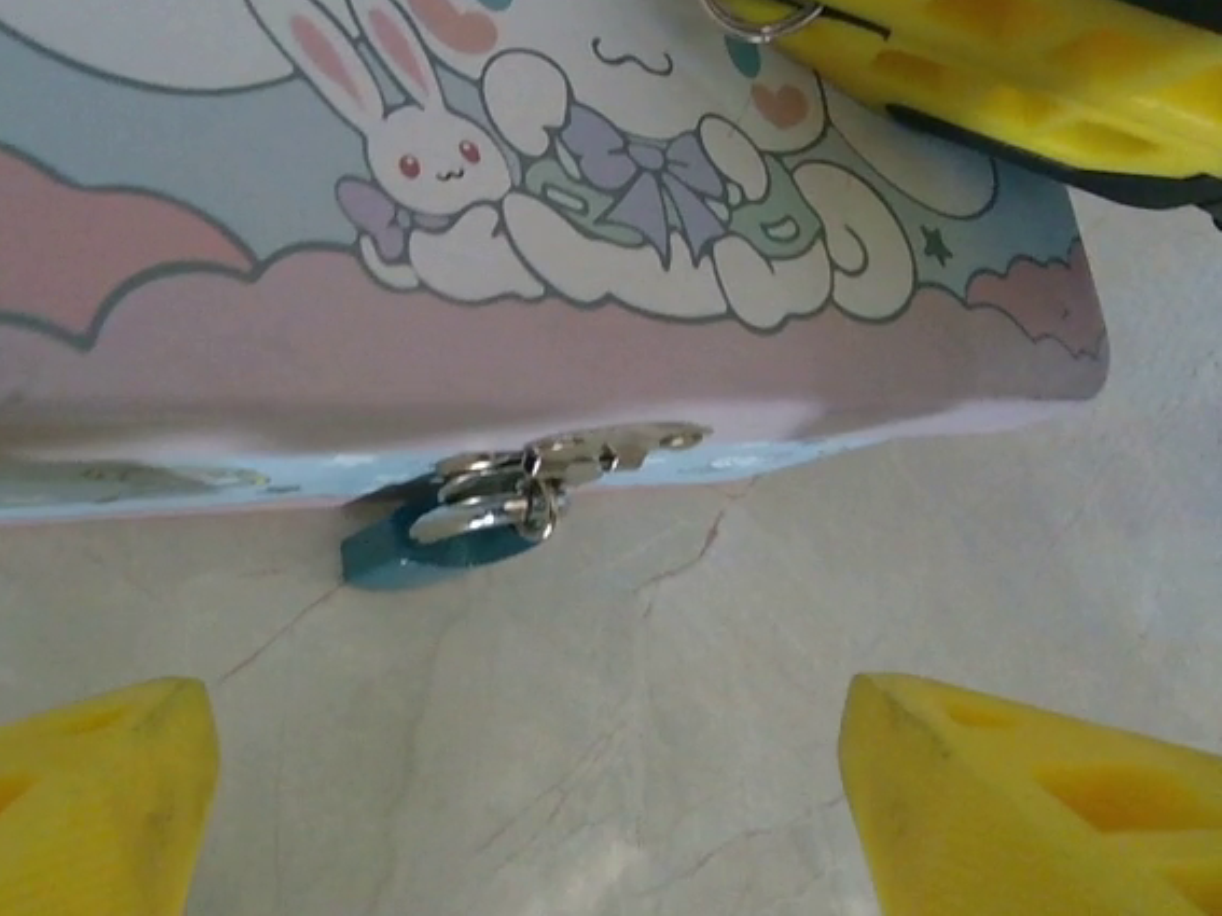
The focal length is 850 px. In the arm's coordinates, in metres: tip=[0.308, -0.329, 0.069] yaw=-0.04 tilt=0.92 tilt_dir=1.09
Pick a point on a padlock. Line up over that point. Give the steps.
Padlock: pixel (414, 548)
Where the gripper would land: (373, 720)
Offset right in the picture ≈ -0.004 m
Offset up in the picture ≈ 0.023 m
Picture right, in the arm's axes = (cos(yaw), sin(yaw)) = (cos(-0.04), sin(-0.04)) = (0.999, -0.040)
Picture up, in the arm's axes = (-sin(yaw), cos(yaw)) = (0.040, 0.999)
Move = offset right × picture right + offset up × picture up = -0.004 × (0.999, -0.040) + 0.023 × (0.040, 0.999) = (-0.003, 0.023) m
Goal = tip + move = (0.308, -0.329) + (-0.003, 0.023) = (0.305, -0.306) m
Length of the move = √((-0.003)² + 0.023²) = 0.023 m
Lined up to begin with (within 0.02 m)? 0.023 ≥ 0.02, so no
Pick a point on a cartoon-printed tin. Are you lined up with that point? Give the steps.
Cartoon-printed tin: pixel (490, 162)
Where the gripper would land: (373, 720)
Offset right in the picture ≈ -0.019 m (measured in the arm's xy plane; from this camera angle, the point appears right of the landing spot)
Offset up in the picture ≈ 0.048 m
Picture right, in the arm's axes = (cos(yaw), sin(yaw)) = (cos(-0.04), sin(-0.04)) = (0.999, -0.040)
Picture up, in the arm's axes = (-sin(yaw), cos(yaw)) = (0.040, 0.999)
Move = offset right × picture right + offset up × picture up = -0.019 × (0.999, -0.040) + 0.048 × (0.040, 0.999) = (-0.017, 0.049) m
Goal = tip + move = (0.308, -0.329) + (-0.017, 0.049) = (0.291, -0.280) m
Length of the move = √((-0.017)² + 0.049²) = 0.052 m
Lined up (within 0.02 m)? 0.052 ≥ 0.02, so no
